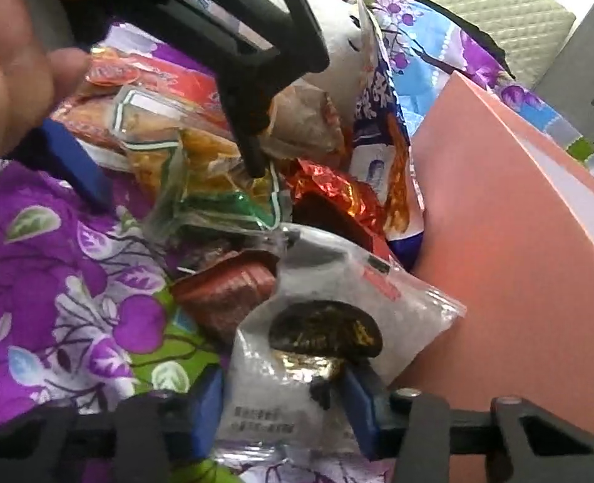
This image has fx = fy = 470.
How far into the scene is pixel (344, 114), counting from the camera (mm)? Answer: 314 millimeters
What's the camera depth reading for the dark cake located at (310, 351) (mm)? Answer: 153 millimeters
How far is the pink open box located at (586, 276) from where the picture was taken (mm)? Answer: 119 millimeters
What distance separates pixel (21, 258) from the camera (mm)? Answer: 149 millimeters
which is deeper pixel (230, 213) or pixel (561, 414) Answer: pixel (230, 213)
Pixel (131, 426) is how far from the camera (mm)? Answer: 77 millimeters
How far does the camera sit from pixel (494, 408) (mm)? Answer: 86 millimeters
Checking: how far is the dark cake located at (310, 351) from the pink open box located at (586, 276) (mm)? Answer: 93 millimeters
